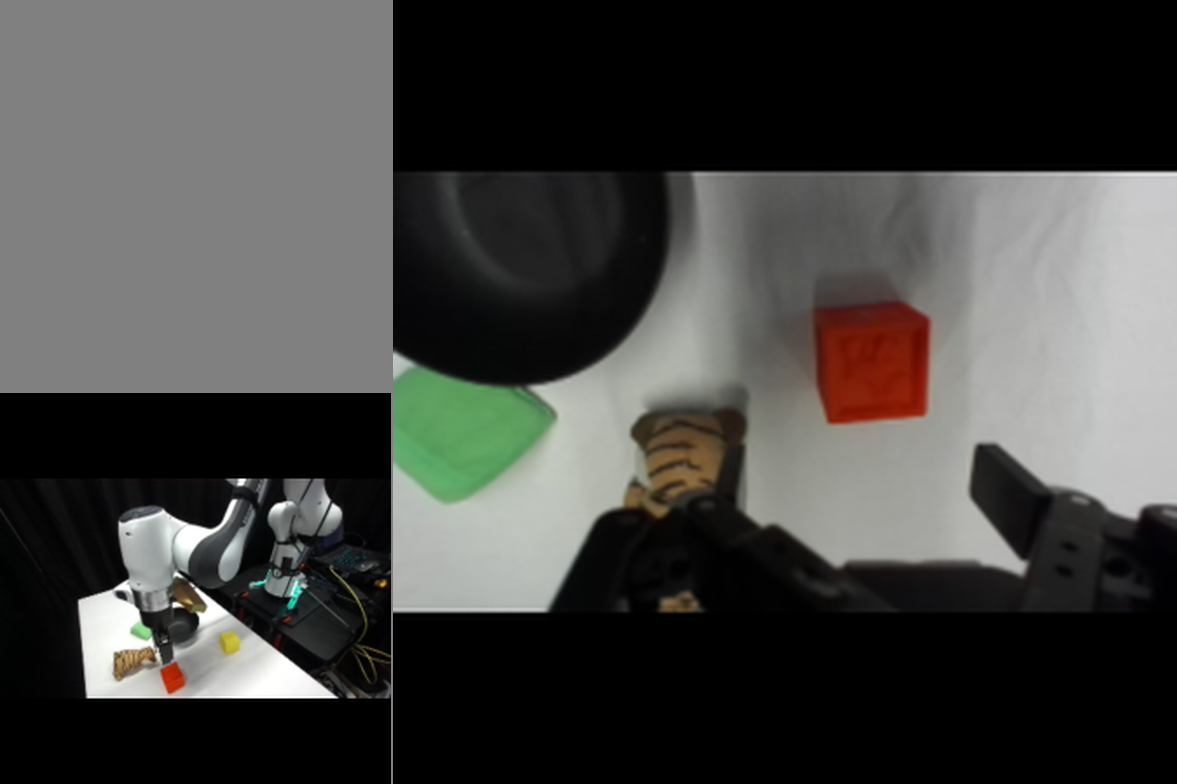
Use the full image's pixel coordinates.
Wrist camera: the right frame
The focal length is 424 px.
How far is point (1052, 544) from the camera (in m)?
0.08
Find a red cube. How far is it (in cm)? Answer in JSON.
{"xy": [870, 362], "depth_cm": 22.6}
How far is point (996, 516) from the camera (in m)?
0.13
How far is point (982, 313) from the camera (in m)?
0.27
